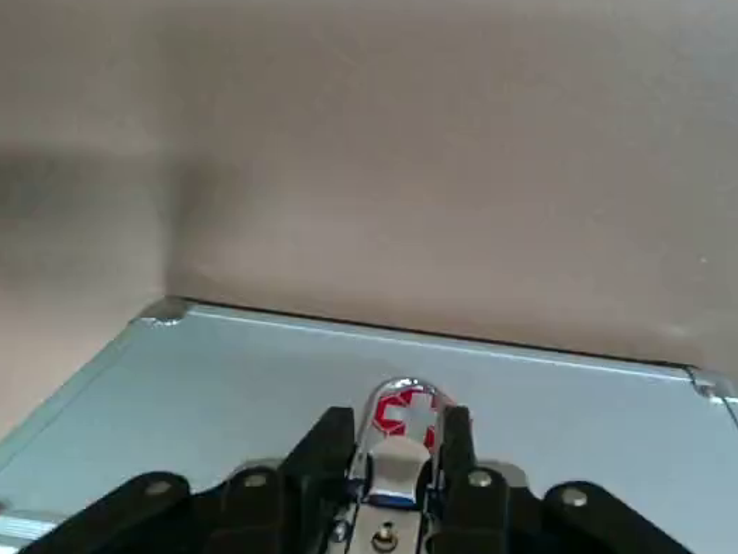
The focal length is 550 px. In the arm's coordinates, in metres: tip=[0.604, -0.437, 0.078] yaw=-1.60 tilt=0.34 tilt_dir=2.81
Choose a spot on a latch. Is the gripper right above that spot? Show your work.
Latch: at (404, 421)
Going straight down, the gripper lands at: (396, 434)
Offset right in the picture ≈ -0.001 m
Offset up in the picture ≈ -0.008 m (as if seen from straight overhead; perspective puts the point's pixel above the landing spot)
Picture right, in the arm's axes = (cos(yaw), sin(yaw)) = (cos(-1.60), sin(-1.60)) = (-0.029, -1.000)
Picture up, in the arm's axes = (-sin(yaw), cos(yaw)) = (1.000, -0.029)
Move = offset right · picture right + offset up · picture up = -0.001 · (-0.029, -1.000) + (-0.008) · (1.000, -0.029) = (-0.008, 0.001) m
Goal = tip + move = (0.604, -0.437) + (-0.008, 0.001) = (0.596, -0.436) m
Distance to move = √((-0.008)² + 0.001²) = 0.008 m
Lined up (within 0.02 m)? 0.008 < 0.02, so yes
